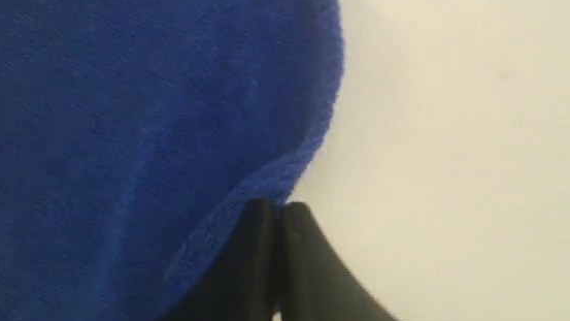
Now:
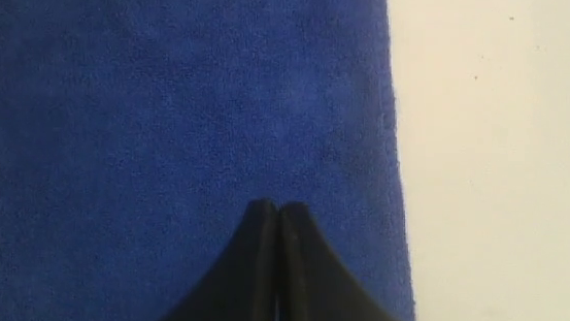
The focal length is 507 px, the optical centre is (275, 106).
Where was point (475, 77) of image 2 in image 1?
out of view
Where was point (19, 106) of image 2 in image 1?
out of view
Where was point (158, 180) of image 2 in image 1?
[68, 81]
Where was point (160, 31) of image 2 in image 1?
out of view
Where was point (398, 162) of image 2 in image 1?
out of view
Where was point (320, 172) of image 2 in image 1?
out of view
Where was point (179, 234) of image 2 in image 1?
[117, 129]
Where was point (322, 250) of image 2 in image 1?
on the gripper
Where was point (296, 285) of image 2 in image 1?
on the gripper
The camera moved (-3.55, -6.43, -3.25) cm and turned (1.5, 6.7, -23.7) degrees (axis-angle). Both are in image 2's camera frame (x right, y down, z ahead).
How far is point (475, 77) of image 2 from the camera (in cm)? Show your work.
Match in image 1: out of view, so can't triangulate
Estimated depth ~ 19.7 cm
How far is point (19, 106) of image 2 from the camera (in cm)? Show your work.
Match in image 1: out of view, so can't triangulate
Estimated depth ~ 19.5 cm
